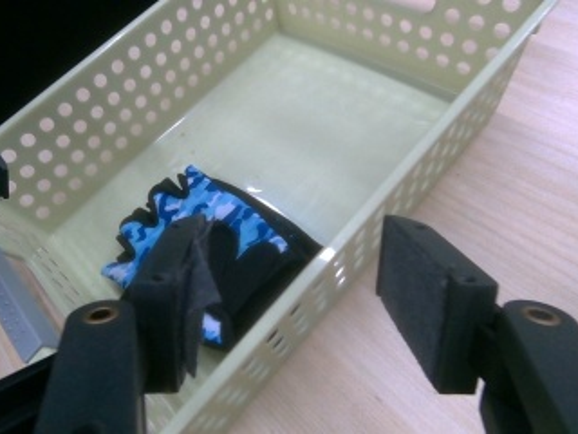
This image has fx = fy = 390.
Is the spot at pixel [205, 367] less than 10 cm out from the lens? No.
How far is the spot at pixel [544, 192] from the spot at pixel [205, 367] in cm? 21.3 cm.
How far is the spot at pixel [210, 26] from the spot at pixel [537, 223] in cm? 25.3 cm.
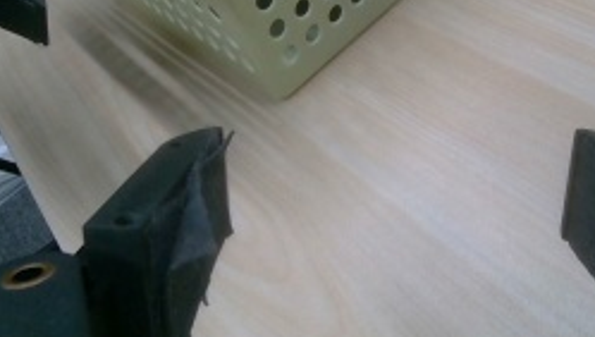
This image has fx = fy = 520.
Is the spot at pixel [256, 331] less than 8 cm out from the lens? No.
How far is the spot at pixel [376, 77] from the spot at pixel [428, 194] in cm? 6.9 cm.
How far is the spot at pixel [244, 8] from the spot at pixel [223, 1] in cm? 1.0 cm.
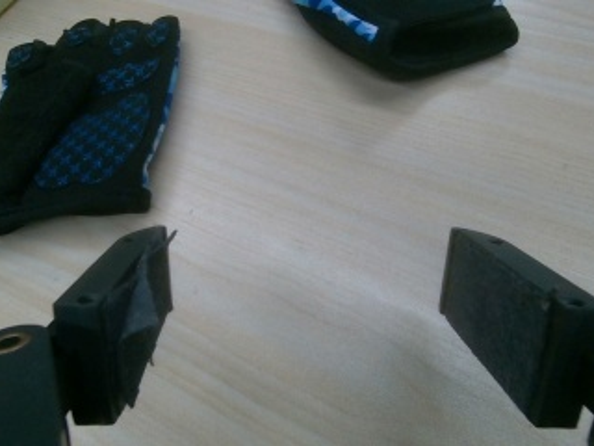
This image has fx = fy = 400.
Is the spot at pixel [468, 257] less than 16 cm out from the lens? Yes.
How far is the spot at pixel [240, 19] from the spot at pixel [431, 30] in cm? 9.5 cm.
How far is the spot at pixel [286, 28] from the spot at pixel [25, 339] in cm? 17.9 cm.
